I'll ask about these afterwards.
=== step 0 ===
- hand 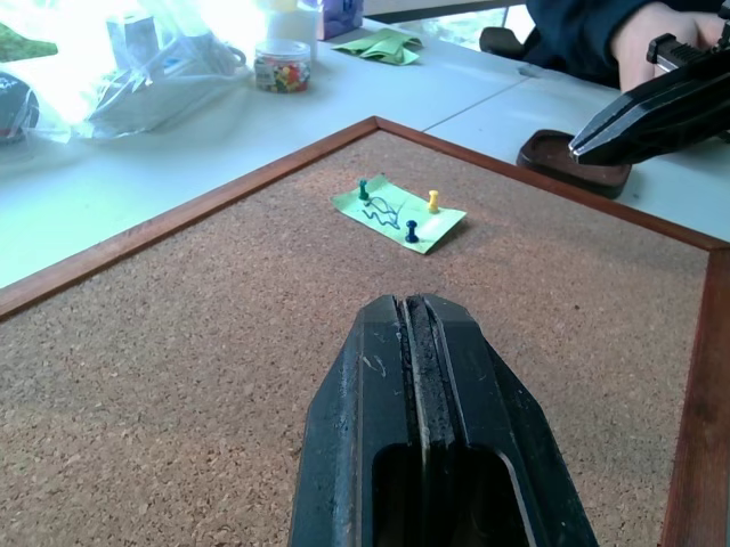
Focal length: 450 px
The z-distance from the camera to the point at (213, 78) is 40.6 cm.
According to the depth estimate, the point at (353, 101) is 45.4 cm from the camera.
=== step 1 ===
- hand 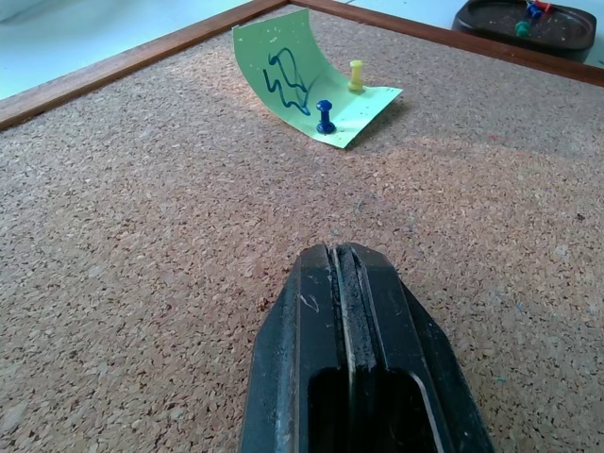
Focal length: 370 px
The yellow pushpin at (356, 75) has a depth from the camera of 17.9 cm.
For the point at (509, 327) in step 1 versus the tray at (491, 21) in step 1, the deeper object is the tray at (491, 21) in step 1.
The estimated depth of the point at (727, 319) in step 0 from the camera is 24.6 cm.
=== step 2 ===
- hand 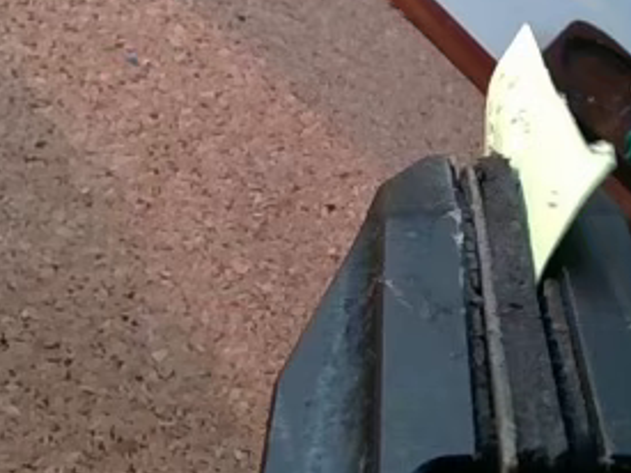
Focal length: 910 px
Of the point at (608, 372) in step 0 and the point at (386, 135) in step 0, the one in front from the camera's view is the point at (608, 372) in step 0.
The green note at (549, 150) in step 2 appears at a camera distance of 8.2 cm.
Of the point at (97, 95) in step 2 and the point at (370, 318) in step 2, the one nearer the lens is the point at (370, 318) in step 2.
